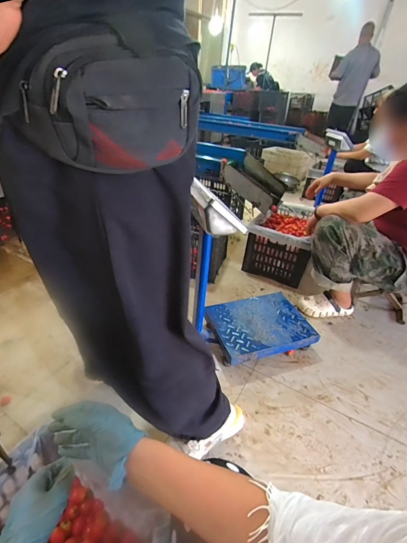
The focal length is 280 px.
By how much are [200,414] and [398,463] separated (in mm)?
643

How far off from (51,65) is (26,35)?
0.144 ft

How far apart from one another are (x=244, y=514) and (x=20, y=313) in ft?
4.179

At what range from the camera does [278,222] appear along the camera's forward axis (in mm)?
1744

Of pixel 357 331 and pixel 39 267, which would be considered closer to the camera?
pixel 39 267

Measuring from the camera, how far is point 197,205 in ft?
2.648

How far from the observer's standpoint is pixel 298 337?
1126 millimetres

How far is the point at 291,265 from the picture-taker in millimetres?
1528

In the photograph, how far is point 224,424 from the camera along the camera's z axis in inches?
30.84

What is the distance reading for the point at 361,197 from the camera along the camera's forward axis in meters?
1.083

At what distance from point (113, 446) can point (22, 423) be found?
711 mm

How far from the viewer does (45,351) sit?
1086 mm

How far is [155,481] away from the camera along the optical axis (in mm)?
349

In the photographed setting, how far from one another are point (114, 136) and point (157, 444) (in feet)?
1.286

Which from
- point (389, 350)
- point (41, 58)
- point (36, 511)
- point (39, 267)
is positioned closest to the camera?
point (41, 58)

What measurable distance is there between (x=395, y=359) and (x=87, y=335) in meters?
1.231

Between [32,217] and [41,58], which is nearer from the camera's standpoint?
[41,58]

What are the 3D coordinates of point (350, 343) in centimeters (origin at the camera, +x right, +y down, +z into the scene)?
(65.1, 32.3, 126.2)

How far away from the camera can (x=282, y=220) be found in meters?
1.759

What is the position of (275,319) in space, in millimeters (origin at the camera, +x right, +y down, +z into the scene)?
(308, 205, 1207)

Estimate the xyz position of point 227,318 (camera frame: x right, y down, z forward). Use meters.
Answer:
(0.098, 0.199, 1.179)

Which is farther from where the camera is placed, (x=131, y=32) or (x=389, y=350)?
(x=389, y=350)

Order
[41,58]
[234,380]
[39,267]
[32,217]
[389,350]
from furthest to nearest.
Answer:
[389,350] → [234,380] → [39,267] → [32,217] → [41,58]
